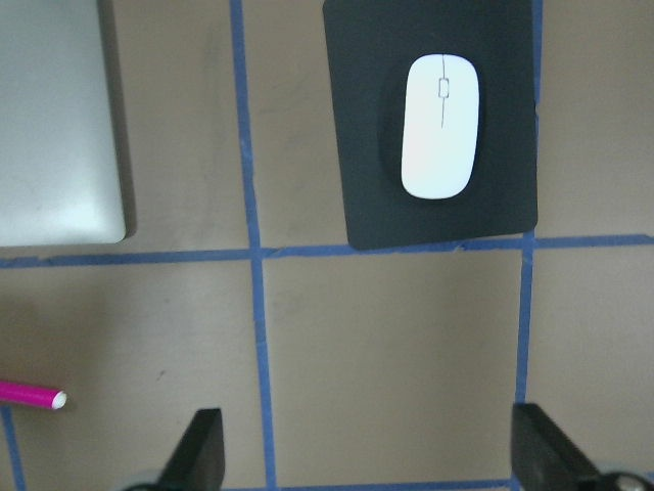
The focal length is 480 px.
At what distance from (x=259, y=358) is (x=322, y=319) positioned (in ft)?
0.227

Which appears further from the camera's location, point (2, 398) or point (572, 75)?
point (2, 398)

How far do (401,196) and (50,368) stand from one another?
1.167 ft

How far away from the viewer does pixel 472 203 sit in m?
0.407

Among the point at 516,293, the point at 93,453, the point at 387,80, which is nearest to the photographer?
the point at 387,80

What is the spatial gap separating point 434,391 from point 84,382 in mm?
326

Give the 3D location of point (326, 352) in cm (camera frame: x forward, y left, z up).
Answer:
(43.5, 0.2, -9.8)

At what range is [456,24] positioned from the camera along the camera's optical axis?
0.380 meters

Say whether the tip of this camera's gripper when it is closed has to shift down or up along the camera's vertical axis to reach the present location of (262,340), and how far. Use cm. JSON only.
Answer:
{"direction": "down", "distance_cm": 2.8}

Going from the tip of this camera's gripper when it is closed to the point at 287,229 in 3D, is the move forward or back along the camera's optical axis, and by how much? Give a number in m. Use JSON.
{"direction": "forward", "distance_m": 0.252}

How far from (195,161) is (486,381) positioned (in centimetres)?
32.8

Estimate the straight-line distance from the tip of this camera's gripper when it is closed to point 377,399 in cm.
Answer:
29.9

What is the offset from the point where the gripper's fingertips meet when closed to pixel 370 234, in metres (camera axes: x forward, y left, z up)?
(0.253, -0.024, 0.067)

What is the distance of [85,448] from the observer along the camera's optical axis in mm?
453

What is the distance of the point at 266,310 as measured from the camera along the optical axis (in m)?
0.427

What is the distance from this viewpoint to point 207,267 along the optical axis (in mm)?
419

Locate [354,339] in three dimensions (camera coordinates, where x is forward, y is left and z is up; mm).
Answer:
(432, -23, -85)

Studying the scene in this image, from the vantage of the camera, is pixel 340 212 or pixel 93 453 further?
pixel 93 453

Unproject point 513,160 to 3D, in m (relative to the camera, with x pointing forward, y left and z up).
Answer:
(0.401, -0.155, 0.072)

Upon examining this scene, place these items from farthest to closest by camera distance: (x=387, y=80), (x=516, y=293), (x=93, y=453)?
(x=93, y=453) → (x=516, y=293) → (x=387, y=80)

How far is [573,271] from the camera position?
0.422 meters

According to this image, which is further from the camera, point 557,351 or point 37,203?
point 557,351

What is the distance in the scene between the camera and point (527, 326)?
0.431 m

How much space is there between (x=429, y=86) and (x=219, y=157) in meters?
0.180

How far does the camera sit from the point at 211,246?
0.415 m

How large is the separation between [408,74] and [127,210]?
26.2 cm

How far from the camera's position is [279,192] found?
40.6 cm
